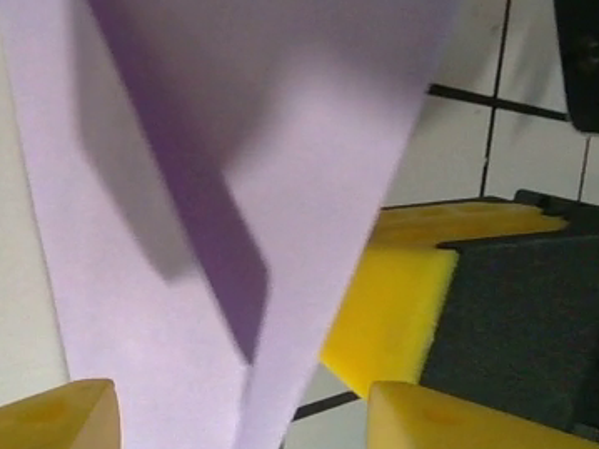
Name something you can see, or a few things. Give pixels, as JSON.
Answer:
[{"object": "folded layers", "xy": [201, 100]}]

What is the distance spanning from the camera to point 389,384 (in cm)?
9.0

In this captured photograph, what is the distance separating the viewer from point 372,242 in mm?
134

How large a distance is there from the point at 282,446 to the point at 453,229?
9.3 cm

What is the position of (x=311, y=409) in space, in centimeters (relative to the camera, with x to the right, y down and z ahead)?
(0.3, 5.5, 20.3)

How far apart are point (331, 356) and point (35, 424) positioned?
70mm

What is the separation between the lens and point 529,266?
12.9cm

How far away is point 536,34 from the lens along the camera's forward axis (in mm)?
269

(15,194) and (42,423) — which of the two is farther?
(15,194)

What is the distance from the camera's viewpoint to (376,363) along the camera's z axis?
0.130 metres

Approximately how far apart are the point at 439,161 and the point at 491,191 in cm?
4.2

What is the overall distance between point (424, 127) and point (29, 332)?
143mm

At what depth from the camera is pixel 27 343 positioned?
0.422 ft

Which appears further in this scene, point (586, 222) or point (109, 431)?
point (586, 222)

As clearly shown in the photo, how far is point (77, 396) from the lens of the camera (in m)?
0.084

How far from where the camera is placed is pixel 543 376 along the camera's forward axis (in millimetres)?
134

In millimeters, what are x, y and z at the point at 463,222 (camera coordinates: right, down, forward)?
(35, -1, 146)

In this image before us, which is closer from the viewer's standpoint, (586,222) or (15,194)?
(15,194)
